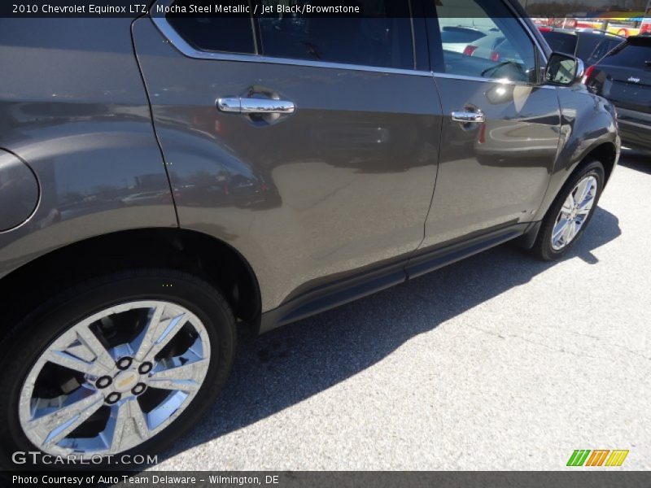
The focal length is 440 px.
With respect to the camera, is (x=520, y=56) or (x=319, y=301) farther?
(x=520, y=56)

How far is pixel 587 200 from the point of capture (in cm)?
342

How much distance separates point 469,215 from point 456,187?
27 cm

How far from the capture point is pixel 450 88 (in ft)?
6.62

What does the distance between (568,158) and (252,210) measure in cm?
231

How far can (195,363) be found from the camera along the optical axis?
1.65 m

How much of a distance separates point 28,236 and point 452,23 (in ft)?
6.64

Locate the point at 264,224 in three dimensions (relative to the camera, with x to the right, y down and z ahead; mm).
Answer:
(-214, -70, 1569)

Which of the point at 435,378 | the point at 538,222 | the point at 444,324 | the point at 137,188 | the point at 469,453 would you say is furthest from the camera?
the point at 538,222

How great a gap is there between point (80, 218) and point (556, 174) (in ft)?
8.96

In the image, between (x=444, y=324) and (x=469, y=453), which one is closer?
(x=469, y=453)

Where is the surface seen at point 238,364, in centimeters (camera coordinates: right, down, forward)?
(-43, 60, 219)

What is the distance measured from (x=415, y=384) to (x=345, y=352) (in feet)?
1.27

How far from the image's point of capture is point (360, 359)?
7.47 feet

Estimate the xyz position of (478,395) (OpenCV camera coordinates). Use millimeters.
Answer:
(723, 719, 2107)

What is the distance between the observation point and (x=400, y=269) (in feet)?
7.51

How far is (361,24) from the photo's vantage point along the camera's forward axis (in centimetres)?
181

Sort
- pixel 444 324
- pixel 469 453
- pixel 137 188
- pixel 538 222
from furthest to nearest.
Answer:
pixel 538 222, pixel 444 324, pixel 469 453, pixel 137 188

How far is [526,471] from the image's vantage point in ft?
5.85

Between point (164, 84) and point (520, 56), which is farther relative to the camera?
point (520, 56)

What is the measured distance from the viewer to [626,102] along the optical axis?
5621mm

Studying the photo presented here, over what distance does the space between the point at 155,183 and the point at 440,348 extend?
68.1 inches

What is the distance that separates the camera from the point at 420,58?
6.43 feet
